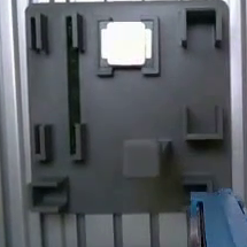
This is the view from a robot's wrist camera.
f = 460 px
Prompt: Nearer to camera: pixel x=158, y=153, or pixel x=169, y=8?
Response: Measured from the camera, the closer of pixel x=158, y=153 and pixel x=169, y=8 is pixel x=158, y=153.

Prompt: What distance separates pixel x=43, y=83 from the camera, in millimetres?
Response: The camera is separated from pixel x=43, y=83 by 481 millimetres.

Prompt: Looking at this photo, what's the depth of pixel x=109, y=239, in millimetres?
Response: Relative to the camera, pixel x=109, y=239 sits at a depth of 477 millimetres.

Prompt: Depth reading at pixel x=72, y=176, in millimetres?
Response: Pixel x=72, y=176 is at a depth of 477 millimetres.

Prompt: Tell me the distance from the viewpoint to pixel x=213, y=171. Report lengths in millimetres.
Response: Pixel x=213, y=171 lies at roughly 457 millimetres from the camera.

Prompt: what depth is pixel x=33, y=137 at
Report lengths in millimetres.
Response: Along the camera's viewing axis, pixel x=33, y=137 is 462 millimetres out.

Prompt: Could you tell me how far apart pixel x=213, y=171 and pixel x=169, y=8 really are, in millimetres?
Response: Measured point to point, pixel x=213, y=171 and pixel x=169, y=8 are 170 millimetres apart.

Prompt: Distance, pixel x=109, y=239 to pixel x=158, y=153, in millimetres?
Response: As the crow flies, pixel x=109, y=239 to pixel x=158, y=153 is 182 millimetres.

